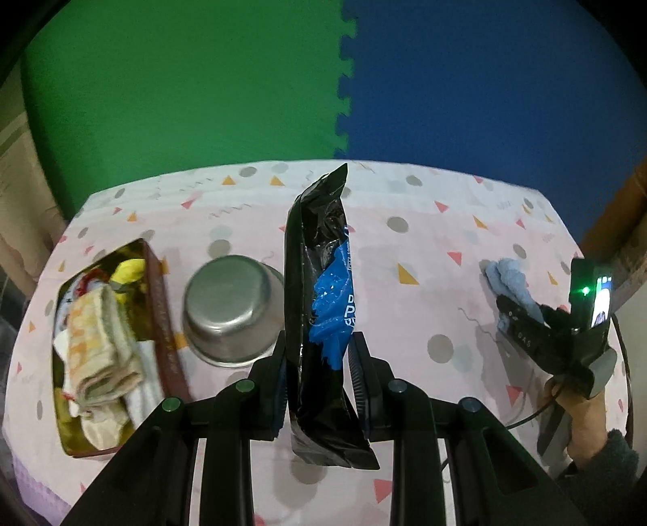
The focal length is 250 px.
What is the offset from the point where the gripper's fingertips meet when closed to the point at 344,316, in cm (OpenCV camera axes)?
(1.0, -1.6, -2.0)

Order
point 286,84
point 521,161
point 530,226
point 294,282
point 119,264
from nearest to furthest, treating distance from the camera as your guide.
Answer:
point 294,282, point 119,264, point 286,84, point 530,226, point 521,161

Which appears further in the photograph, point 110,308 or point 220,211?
point 220,211

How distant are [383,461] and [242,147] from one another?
506 millimetres

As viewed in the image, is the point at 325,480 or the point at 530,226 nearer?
the point at 325,480

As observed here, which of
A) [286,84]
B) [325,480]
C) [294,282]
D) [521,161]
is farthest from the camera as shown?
[521,161]

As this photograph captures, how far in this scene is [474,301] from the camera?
0.27 m

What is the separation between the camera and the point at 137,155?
37.9cm

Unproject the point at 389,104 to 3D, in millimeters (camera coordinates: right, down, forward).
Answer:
(117, -297, 349)

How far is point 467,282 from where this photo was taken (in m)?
0.28

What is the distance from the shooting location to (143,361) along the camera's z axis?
6.13 inches

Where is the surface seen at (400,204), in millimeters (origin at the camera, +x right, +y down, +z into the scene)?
(121, -110, 363)

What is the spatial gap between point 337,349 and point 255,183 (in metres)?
0.36

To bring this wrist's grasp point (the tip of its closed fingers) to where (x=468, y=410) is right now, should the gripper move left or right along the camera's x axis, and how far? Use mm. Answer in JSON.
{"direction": "right", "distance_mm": 46}

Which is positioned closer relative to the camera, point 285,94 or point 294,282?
point 294,282

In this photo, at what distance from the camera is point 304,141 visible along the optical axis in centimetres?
41.1

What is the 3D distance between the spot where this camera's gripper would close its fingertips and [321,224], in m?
0.06

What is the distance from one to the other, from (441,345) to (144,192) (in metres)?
0.56

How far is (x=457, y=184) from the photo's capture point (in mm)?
409

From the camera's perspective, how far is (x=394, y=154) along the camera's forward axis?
16.82 inches

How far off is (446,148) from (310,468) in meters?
0.54

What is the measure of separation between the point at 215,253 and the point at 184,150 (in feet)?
0.89

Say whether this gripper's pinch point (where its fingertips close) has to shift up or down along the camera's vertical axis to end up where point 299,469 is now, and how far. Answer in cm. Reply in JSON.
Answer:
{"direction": "down", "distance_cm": 13.2}

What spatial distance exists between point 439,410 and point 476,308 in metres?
0.25

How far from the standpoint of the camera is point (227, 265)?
9.43 inches

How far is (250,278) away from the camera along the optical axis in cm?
23.2

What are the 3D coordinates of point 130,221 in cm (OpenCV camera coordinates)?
(-34.5, -9.7, 34.3)
